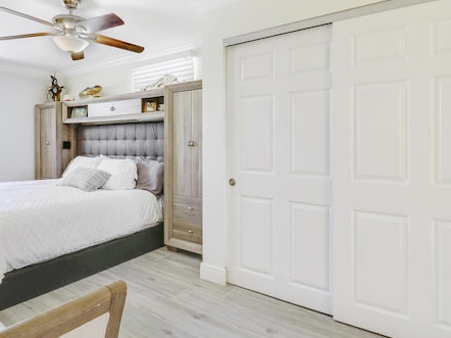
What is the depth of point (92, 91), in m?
4.74
